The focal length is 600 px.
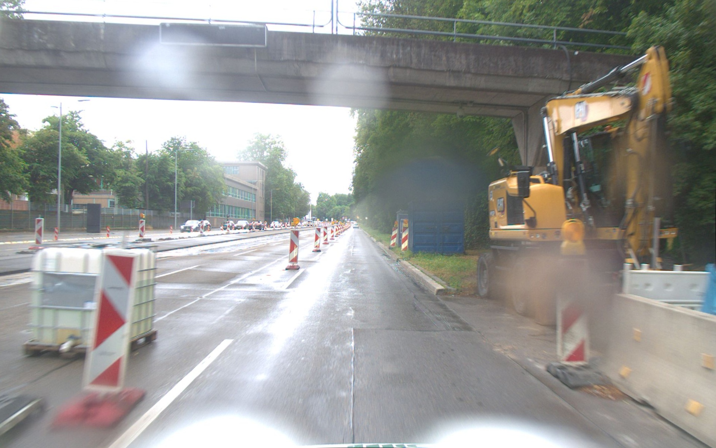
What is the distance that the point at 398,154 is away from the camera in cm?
4601

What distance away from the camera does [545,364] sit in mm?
6852

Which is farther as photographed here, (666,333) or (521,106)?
(521,106)

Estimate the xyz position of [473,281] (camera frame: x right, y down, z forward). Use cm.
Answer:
(273, 145, 1505)

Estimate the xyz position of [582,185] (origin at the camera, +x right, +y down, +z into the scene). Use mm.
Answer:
(4181, -632, 11507)

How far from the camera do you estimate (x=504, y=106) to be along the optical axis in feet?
54.5

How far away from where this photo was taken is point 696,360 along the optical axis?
4.77m

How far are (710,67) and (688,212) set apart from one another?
3.60 metres

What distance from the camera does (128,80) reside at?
15.5 m

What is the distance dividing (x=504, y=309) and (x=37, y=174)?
49.4 metres

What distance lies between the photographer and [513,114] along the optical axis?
1756 cm

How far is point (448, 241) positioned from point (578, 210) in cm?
1544

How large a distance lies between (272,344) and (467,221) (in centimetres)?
2554

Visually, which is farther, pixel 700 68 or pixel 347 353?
pixel 700 68

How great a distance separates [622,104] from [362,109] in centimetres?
987

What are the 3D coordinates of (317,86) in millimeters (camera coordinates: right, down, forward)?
(-1205, -3282, 15515)

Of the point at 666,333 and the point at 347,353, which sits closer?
the point at 666,333

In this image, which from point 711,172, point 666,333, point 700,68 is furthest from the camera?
point 700,68

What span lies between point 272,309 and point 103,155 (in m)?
52.8

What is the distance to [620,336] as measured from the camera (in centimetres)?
614

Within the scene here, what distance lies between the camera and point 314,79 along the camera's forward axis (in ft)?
48.4

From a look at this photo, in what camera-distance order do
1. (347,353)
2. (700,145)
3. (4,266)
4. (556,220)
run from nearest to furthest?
(347,353) < (556,220) < (700,145) < (4,266)

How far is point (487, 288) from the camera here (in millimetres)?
13369
